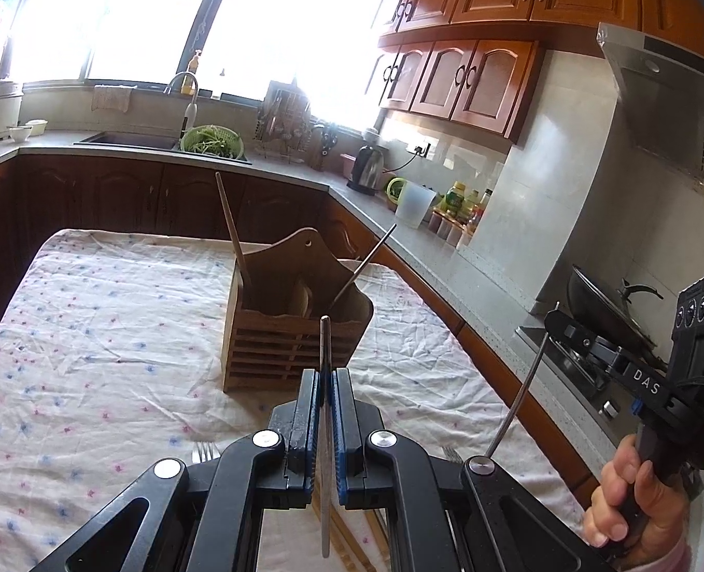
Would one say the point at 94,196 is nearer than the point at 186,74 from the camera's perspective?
Yes

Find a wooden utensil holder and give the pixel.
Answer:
[284,334]

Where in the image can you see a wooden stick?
(231,226)

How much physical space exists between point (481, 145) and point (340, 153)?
0.811m

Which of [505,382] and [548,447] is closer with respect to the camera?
[548,447]

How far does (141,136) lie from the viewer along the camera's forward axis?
1.256 metres

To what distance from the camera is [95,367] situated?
0.875 feet

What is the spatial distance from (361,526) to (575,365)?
665mm

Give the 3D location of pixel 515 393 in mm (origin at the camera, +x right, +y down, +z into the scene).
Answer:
(330, 208, 554)

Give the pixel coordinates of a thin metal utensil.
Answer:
(364, 264)

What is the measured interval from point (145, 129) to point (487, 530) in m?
1.888

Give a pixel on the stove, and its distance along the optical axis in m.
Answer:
(563,363), 0.616 m

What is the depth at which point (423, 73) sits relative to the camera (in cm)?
126.4

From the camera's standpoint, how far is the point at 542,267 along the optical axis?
842mm

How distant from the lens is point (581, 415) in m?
0.459

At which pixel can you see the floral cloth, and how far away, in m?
(94, 350), 0.285 m

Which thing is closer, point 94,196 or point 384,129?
point 94,196

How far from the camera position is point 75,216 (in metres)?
0.933

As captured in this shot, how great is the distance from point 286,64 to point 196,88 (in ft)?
2.077

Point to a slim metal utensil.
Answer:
[325, 438]

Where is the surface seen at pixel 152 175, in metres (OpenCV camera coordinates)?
(-0.768, -0.447, 1.025)

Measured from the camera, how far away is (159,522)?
3.9 centimetres

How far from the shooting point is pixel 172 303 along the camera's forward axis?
41.9 centimetres
